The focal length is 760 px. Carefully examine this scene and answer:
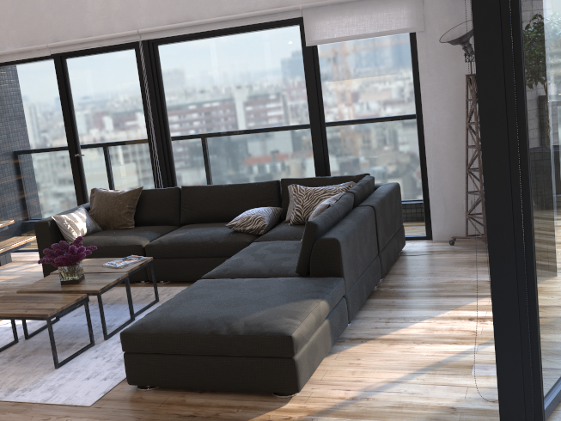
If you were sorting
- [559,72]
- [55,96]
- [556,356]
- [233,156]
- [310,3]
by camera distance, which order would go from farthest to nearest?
1. [55,96]
2. [233,156]
3. [310,3]
4. [556,356]
5. [559,72]

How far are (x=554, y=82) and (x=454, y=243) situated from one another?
3.82 meters

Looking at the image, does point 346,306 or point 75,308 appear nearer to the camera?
point 346,306

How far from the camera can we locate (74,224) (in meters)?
6.61

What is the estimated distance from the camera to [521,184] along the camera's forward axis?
9.51 ft

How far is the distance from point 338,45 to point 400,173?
124 centimetres

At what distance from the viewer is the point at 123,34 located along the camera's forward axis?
23.6ft

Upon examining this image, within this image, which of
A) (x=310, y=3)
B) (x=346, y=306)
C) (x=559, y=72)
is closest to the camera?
(x=559, y=72)

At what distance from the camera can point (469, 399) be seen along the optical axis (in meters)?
3.62

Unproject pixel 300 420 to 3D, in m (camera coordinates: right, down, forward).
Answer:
(0.09, 0.99, 3.58)

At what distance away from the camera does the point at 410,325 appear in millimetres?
4687

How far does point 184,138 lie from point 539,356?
493cm

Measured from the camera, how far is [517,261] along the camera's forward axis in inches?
116

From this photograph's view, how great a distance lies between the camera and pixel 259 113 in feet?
23.2

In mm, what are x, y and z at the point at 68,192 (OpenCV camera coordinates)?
(-2229, -194, 7924)

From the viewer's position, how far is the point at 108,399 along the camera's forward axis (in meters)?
4.06

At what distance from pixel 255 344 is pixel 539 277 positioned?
1.46 metres

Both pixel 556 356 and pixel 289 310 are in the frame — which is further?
pixel 289 310

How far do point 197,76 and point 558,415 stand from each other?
500cm

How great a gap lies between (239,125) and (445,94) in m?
1.92

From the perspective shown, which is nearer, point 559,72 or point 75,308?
point 559,72

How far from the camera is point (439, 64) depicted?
6.36m

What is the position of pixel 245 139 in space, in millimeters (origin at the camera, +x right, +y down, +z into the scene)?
(-333, -667, 7160)
